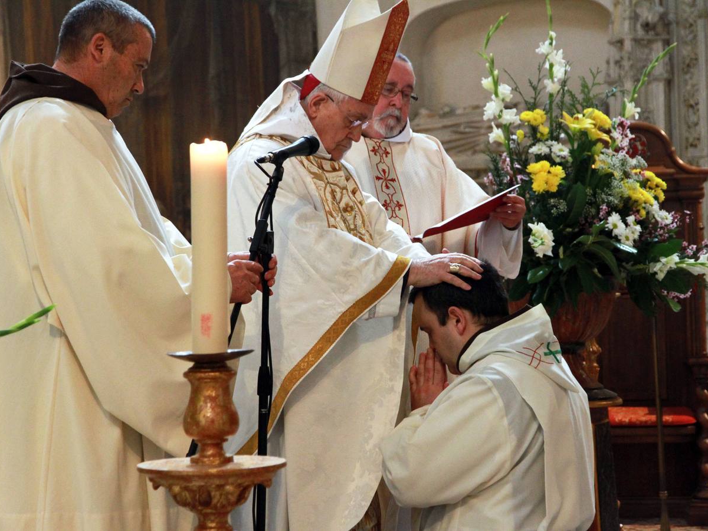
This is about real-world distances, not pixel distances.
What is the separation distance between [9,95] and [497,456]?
5.22 feet

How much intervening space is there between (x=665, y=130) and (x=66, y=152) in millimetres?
5939

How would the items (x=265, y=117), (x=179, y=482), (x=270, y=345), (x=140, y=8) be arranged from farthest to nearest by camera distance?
(x=140, y=8), (x=265, y=117), (x=270, y=345), (x=179, y=482)

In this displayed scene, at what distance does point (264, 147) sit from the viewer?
3.12 metres

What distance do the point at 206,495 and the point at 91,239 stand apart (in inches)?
32.4

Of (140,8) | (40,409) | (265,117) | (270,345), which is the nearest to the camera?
(40,409)

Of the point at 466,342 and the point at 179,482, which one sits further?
the point at 466,342

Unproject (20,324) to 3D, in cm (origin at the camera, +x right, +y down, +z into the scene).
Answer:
(-43, 8, 121)

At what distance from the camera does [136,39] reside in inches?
97.3

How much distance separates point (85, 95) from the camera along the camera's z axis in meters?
2.42

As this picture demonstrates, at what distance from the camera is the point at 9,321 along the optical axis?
230cm

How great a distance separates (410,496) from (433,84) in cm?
638

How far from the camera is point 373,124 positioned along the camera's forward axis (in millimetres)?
4027

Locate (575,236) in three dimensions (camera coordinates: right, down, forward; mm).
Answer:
(933, -120, 3947)

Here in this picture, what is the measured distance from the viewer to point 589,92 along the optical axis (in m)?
4.13

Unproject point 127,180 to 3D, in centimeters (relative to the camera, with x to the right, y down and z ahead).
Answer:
(-59, -22, 245)

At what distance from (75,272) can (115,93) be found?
1.88 ft

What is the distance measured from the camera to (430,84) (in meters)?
8.51

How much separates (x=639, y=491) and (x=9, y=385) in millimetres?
4688

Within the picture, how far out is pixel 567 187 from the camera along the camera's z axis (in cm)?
399

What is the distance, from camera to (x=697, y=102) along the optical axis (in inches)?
284

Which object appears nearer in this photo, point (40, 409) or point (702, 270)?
point (40, 409)

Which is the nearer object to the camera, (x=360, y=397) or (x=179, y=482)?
(x=179, y=482)
